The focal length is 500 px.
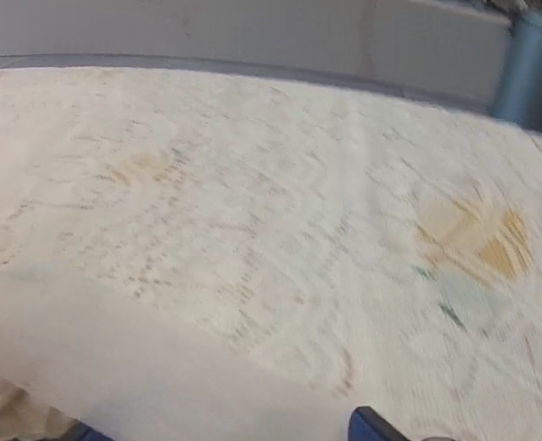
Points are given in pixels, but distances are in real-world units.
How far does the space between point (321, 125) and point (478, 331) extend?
20.3cm

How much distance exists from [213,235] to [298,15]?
54.43 inches

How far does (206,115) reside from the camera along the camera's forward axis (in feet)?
1.22

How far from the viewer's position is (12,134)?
1.105 feet

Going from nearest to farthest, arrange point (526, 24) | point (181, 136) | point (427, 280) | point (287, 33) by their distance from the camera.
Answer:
point (427, 280) → point (181, 136) → point (526, 24) → point (287, 33)

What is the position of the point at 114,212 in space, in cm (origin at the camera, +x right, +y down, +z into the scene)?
(-8.6, -0.6, 27.3)

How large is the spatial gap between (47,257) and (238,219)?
10.4 cm

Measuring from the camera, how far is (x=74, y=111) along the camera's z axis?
1.210ft

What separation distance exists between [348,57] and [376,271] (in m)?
1.42

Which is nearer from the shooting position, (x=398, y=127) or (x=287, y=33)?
(x=398, y=127)

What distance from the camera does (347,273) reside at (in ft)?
0.83

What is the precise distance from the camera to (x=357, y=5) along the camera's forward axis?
1445 millimetres

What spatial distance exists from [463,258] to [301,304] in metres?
0.10

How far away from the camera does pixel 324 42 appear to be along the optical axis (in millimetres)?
1527

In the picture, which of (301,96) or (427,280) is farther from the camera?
(301,96)

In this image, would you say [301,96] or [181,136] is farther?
[301,96]

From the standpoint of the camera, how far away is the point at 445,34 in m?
1.46

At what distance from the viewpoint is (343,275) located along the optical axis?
25.1 cm

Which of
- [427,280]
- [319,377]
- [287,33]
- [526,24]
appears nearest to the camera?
[319,377]

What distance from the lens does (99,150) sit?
324 mm

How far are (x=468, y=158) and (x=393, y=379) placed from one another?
0.740ft

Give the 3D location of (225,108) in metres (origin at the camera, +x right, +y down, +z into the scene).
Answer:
(-0.034, -0.087, 0.385)

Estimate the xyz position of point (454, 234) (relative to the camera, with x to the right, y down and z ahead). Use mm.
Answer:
(110, 6, 290)
